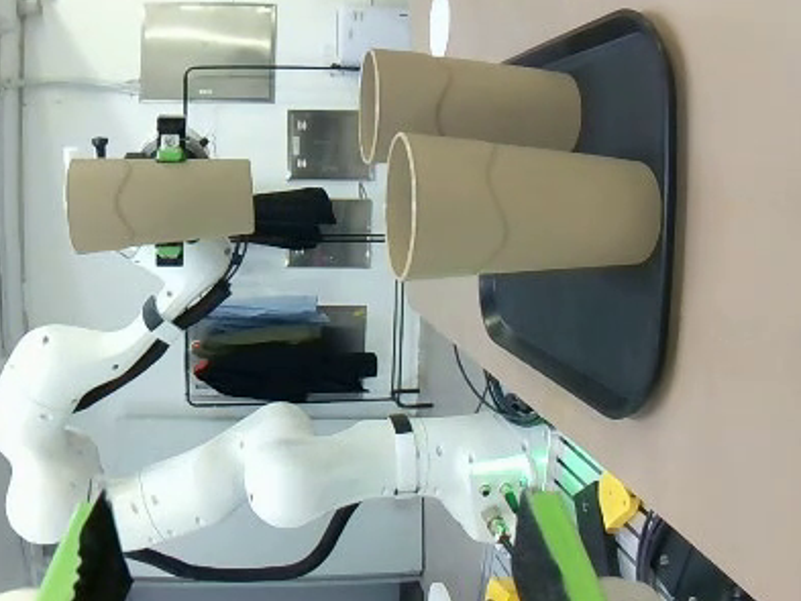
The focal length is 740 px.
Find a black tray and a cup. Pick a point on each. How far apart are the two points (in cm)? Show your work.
Black tray: at (590, 329), depth ≈ 50.8 cm
Cup: at (412, 94), depth ≈ 48.8 cm
Gap in the image plane ≈ 20.8 cm
Depth gap = 50.8 − 48.8 = 2.0 cm
Distance = √(gap in the image plane² + depth gap²) = √(20.8² + 2.0²) = 20.9 cm
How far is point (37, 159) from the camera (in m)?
4.150
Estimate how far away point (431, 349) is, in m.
4.058
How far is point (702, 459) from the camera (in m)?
0.367
